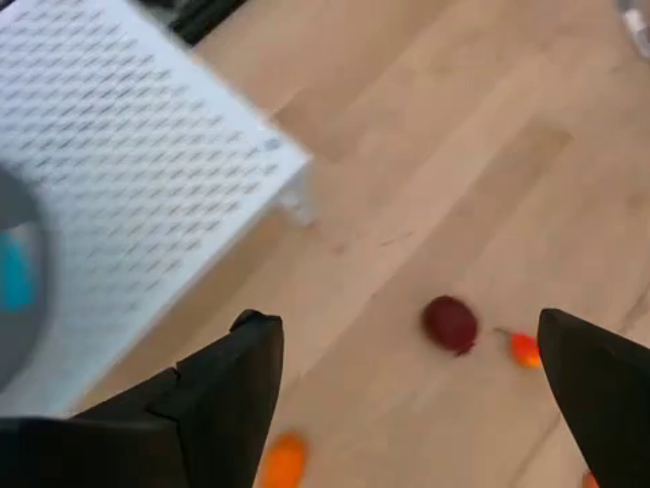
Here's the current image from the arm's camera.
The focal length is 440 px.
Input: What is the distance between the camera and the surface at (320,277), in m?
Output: Approximately 0.394 meters.
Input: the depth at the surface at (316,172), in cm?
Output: Roughly 41.6 centimeters.
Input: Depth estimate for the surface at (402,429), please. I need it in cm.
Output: 36.1 centimeters.
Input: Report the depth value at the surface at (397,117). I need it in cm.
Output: The depth is 42.8 centimeters.
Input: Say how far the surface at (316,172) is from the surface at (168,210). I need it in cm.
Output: About 17.7 centimeters.
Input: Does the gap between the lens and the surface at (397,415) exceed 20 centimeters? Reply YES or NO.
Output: YES
